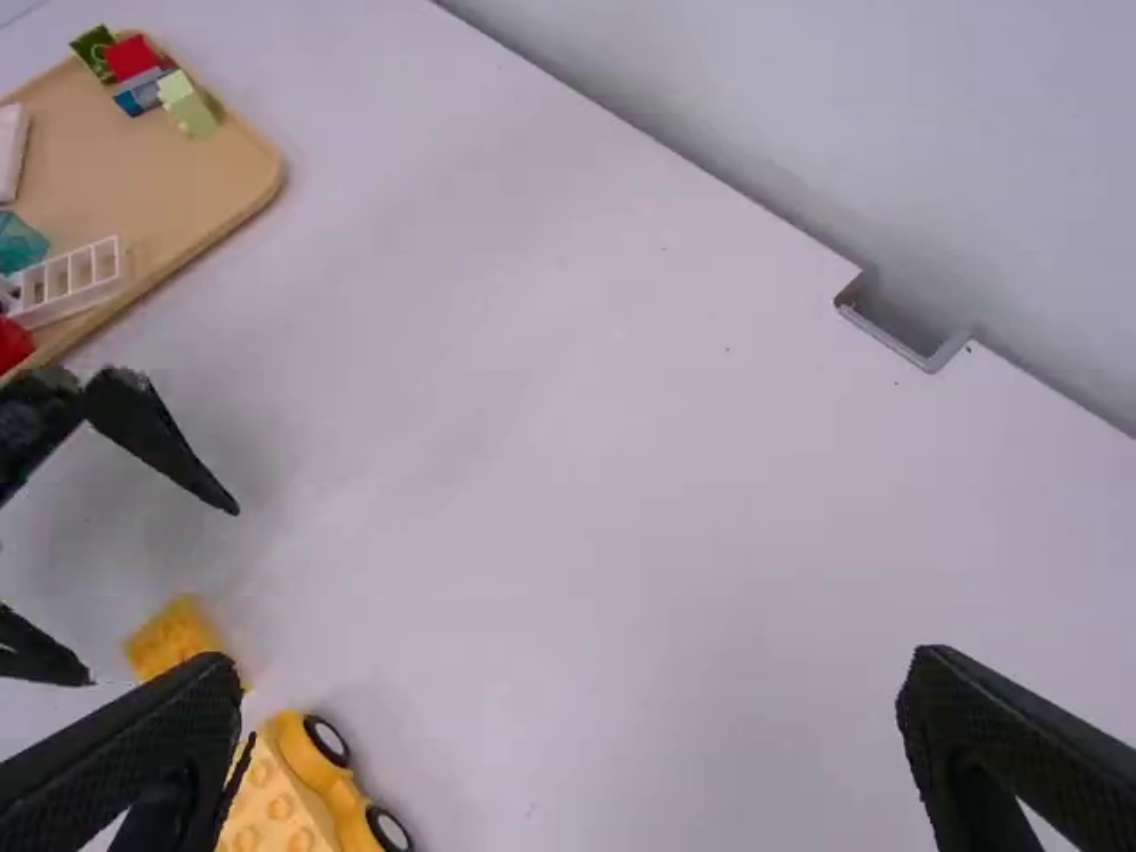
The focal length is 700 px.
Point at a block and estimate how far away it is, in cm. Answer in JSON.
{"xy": [132, 57], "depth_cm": 51.7}
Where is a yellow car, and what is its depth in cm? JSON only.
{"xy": [297, 803], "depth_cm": 26.7}
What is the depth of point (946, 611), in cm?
30.2
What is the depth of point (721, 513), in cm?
33.4
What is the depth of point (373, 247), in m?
0.439
